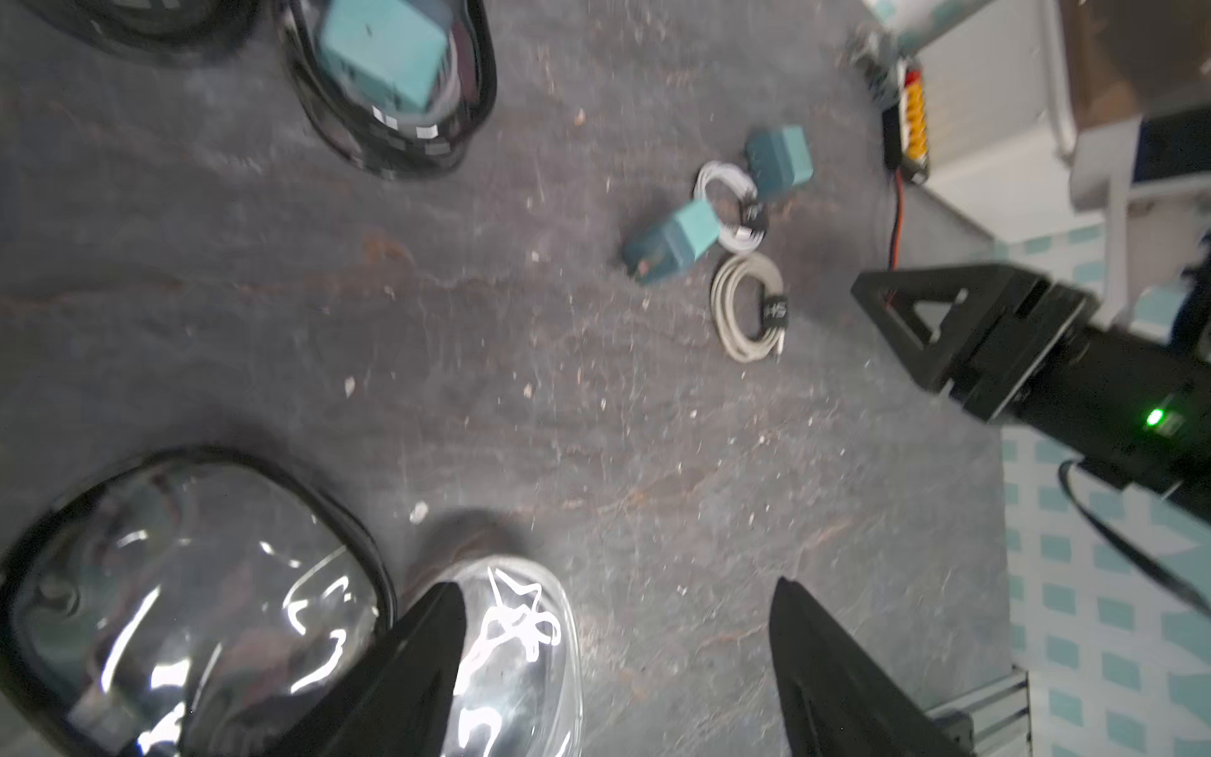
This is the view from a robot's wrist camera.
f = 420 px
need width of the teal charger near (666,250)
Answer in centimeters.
2.7 centimeters
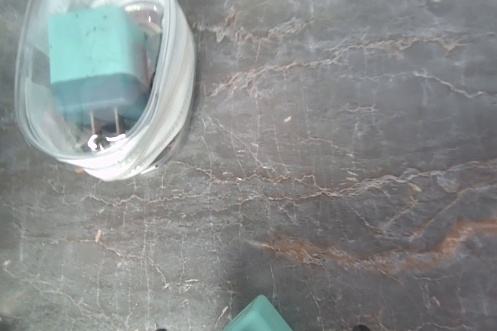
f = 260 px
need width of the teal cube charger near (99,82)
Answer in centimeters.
4.6 centimeters
